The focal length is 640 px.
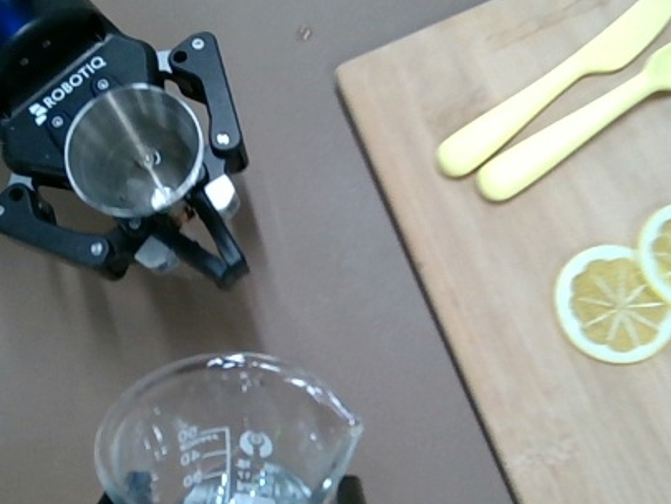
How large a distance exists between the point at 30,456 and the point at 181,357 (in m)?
0.106

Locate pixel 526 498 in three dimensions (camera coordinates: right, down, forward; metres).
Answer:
(0.091, 0.119, 0.311)

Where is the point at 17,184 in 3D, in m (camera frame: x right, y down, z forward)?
(-0.125, -0.026, 0.243)

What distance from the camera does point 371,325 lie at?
0.354 metres

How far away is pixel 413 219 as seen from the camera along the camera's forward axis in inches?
13.76

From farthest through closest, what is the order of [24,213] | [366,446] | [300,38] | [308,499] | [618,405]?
[300,38] → [366,446] → [618,405] → [24,213] → [308,499]

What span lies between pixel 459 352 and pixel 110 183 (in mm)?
193

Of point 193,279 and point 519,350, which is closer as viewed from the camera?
point 519,350

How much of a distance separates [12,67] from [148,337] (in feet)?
0.585

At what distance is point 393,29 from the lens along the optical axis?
0.396 m

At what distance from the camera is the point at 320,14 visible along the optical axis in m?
0.403

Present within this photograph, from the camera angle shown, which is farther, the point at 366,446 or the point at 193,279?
the point at 193,279

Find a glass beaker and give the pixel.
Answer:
(227, 498)

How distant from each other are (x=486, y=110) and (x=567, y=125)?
4.2 cm

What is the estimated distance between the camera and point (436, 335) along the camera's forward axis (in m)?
0.350

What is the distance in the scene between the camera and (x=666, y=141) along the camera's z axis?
1.136 feet

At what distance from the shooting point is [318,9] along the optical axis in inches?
15.92

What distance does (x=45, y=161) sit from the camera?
237 millimetres
